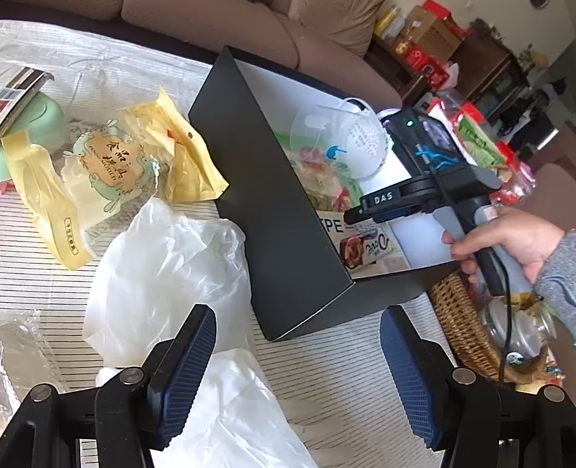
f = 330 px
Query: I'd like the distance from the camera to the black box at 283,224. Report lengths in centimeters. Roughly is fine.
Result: Looks like 27 centimeters.
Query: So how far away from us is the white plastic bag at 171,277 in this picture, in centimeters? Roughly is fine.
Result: It's roughly 24 centimeters from the lens.
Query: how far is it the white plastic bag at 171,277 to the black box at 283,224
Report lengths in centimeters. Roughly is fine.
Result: 10 centimeters or so.
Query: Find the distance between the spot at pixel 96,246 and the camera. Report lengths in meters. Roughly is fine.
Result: Roughly 0.23 meters.
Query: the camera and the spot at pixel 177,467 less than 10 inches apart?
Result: yes
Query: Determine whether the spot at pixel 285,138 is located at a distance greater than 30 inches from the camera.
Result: no
